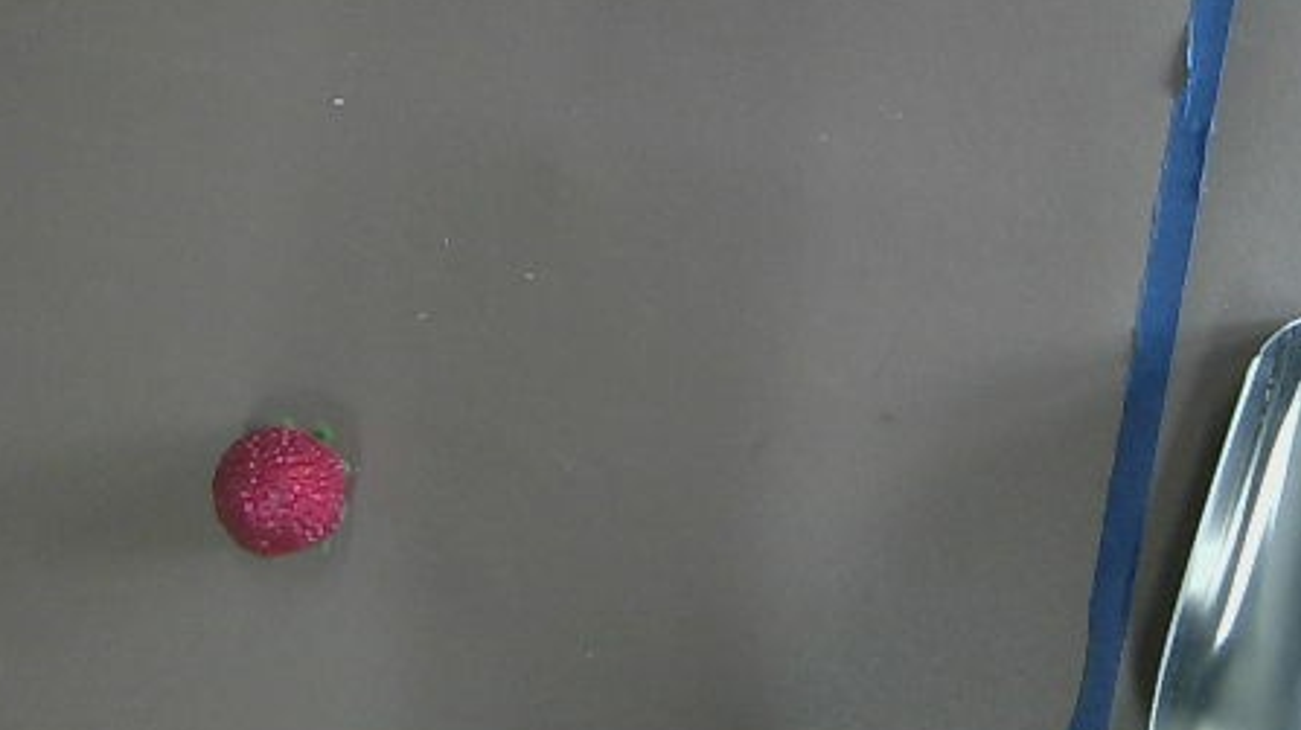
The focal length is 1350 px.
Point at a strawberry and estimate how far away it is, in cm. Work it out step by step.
Position in the image: (280, 484)
Endpoints: (213, 490), (347, 490)
Apparent size = 347 - 213 = 134 px
Real size ~ 3.1 cm
Depth = focal length * real size / apparent size = 1350 * 3.1 / 134 = 31.2 cm
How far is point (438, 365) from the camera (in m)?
0.345
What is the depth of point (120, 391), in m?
0.350
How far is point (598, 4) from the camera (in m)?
0.341
